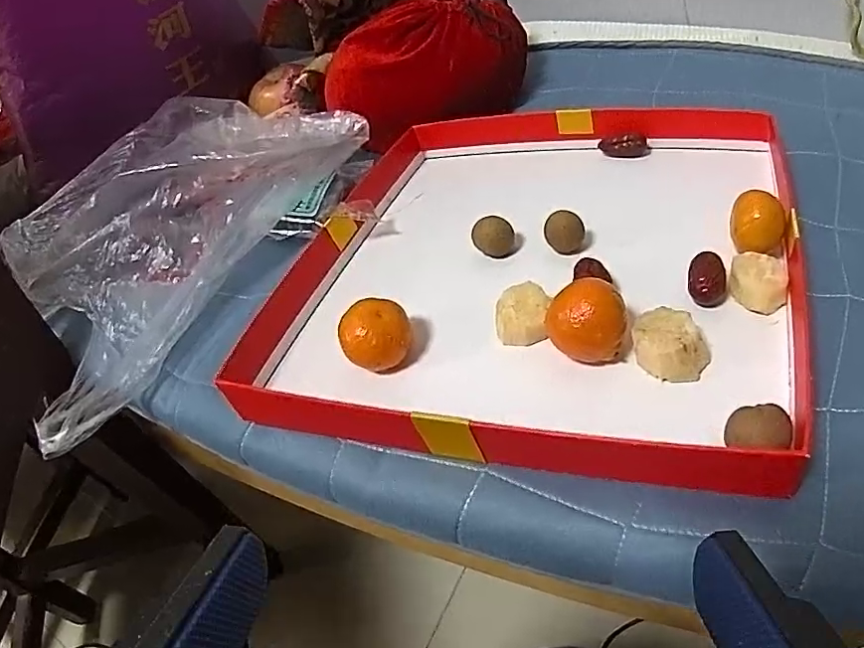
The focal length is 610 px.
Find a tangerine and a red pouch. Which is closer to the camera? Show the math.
Tangerine: pixel (585, 324), depth ≈ 24.3 cm
Red pouch: pixel (440, 55), depth ≈ 40.9 cm
Comparison: 24.3 < 40.9
Answer: tangerine
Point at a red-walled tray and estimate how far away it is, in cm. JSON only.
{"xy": [402, 234], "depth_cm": 37.1}
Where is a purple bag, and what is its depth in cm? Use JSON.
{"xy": [103, 10], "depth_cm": 37.6}
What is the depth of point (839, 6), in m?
0.399
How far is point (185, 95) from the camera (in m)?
0.473
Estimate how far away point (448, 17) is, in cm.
41.4
